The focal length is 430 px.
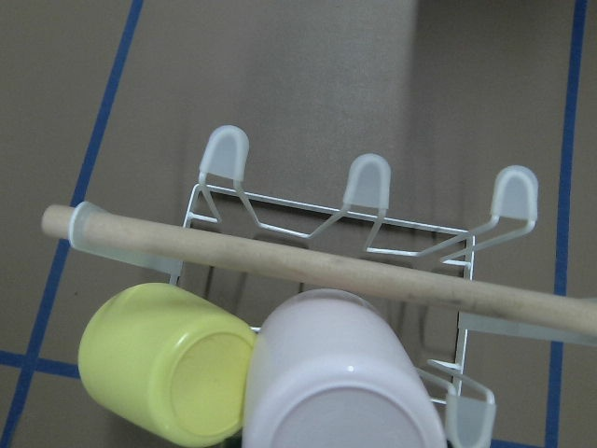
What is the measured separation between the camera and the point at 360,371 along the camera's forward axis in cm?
15.6

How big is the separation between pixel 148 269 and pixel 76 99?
163mm

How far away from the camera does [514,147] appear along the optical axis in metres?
0.371

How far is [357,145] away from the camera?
1.207ft

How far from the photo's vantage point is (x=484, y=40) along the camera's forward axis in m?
0.391

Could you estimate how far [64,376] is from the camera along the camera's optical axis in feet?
1.064

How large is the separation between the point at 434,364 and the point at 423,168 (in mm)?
158

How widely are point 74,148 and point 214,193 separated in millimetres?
124

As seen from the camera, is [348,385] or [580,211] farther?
[580,211]

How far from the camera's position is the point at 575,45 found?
39.2cm

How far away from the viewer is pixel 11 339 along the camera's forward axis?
32.9cm

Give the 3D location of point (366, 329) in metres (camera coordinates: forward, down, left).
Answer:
(0.182, 0.045, -0.028)

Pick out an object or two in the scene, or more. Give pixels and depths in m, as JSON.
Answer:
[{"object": "light wooden dowel", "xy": [308, 272], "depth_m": 0.172}, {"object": "pale pink cup", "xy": [354, 393], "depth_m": 0.155}]

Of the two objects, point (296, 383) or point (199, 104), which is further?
point (199, 104)

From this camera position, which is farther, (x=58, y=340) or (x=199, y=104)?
(x=199, y=104)

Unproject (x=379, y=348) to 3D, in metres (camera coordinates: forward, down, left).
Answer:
(0.171, 0.050, -0.032)

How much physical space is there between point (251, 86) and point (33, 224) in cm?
21.3

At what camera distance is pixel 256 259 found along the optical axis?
172 millimetres
